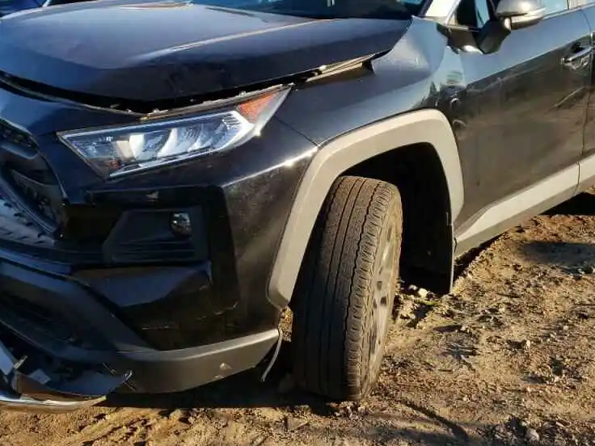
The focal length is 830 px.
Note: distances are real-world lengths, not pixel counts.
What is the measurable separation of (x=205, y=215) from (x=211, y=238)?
0.23 ft

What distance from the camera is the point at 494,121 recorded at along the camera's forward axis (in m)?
3.24

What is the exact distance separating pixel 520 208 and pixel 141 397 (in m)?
1.78

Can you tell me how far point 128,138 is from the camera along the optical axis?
229cm

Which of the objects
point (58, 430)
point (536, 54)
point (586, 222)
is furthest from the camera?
point (586, 222)

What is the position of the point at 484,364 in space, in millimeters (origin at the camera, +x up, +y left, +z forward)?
(-546, -722, 3292)

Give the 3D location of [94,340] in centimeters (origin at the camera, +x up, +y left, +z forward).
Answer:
(-34, 58, 236)

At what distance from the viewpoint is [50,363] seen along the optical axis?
243 cm

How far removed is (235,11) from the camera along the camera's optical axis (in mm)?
3310

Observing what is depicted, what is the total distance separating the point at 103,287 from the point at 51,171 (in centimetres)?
38

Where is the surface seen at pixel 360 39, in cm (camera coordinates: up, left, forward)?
(60, -21, 270)

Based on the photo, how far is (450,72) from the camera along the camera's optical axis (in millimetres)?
3007

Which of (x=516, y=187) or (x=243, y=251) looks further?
(x=516, y=187)

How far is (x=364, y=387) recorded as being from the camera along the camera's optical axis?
112 inches

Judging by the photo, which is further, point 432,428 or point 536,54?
point 536,54

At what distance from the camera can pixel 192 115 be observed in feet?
7.62

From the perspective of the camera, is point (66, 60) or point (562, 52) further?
point (562, 52)

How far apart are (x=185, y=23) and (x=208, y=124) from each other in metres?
0.75

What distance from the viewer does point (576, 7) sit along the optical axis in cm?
390

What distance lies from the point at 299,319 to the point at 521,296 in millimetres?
1631

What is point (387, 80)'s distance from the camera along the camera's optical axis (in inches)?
108

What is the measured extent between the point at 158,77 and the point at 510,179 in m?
1.73

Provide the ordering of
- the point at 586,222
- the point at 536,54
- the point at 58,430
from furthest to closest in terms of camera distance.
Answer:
the point at 586,222, the point at 536,54, the point at 58,430
